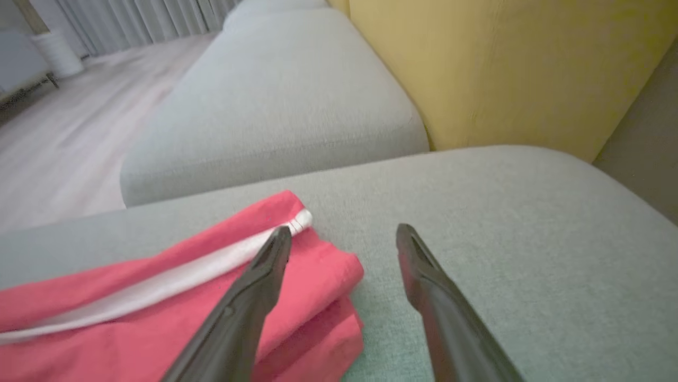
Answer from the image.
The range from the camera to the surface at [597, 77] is 34 cm.
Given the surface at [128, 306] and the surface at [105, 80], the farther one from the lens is the surface at [105, 80].
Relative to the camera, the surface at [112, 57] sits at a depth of 254 cm.
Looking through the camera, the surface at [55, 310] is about 16 cm away.
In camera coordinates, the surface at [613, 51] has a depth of 32 cm.
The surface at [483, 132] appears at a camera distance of 41 cm.
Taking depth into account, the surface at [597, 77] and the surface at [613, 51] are 3 cm apart.
